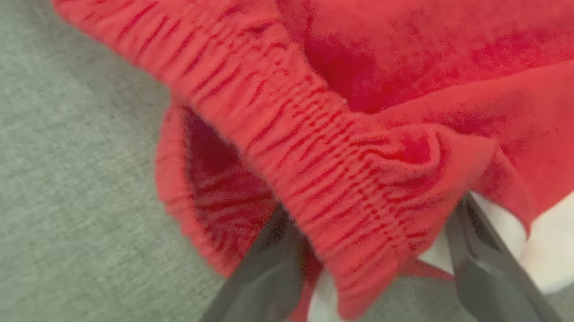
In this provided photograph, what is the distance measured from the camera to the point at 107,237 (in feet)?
0.350

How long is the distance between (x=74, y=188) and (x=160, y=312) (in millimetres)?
42

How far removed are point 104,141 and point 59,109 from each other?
0.019m

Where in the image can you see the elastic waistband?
(299,112)

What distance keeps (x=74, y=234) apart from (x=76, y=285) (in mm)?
13

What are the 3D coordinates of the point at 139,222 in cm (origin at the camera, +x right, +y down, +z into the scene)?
(-3.7, 1.6, 10.8)

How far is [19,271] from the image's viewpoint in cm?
10.3

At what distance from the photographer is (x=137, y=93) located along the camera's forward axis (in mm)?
129

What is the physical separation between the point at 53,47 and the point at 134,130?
1.82 inches

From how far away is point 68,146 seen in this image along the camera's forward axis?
0.395ft

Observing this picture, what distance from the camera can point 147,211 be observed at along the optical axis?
0.109 meters

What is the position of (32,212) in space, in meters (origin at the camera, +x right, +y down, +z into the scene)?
(-0.063, 0.013, 0.111)

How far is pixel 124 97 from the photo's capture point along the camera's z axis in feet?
0.420

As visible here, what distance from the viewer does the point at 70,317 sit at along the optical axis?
98 millimetres

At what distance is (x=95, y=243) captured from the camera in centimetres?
10.6
